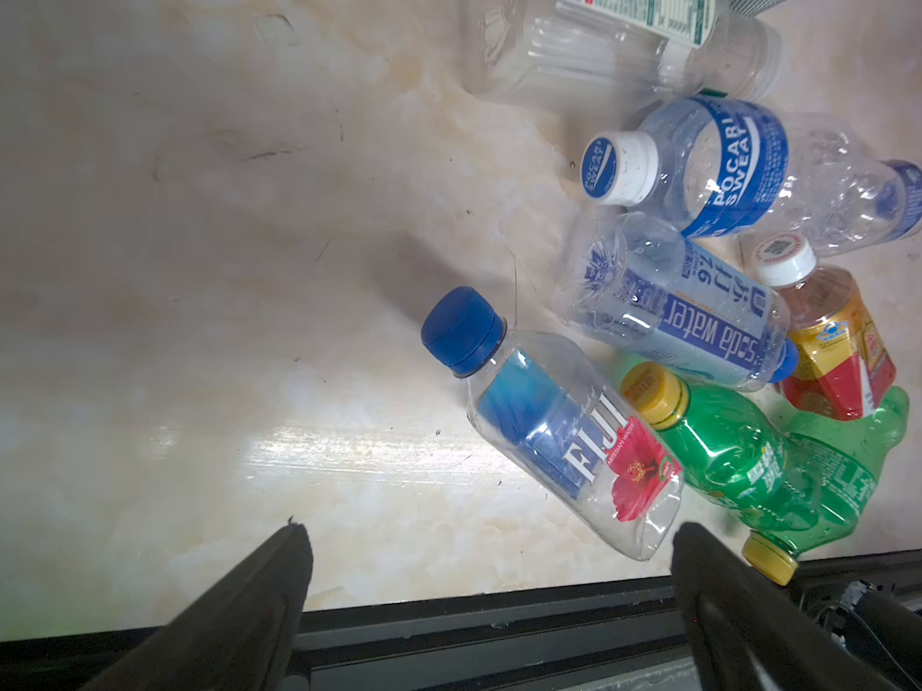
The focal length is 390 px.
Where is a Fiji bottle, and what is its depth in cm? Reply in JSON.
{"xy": [562, 442], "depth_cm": 16.0}
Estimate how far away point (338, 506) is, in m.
0.18
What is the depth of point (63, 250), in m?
0.13
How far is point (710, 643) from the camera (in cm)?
8.1
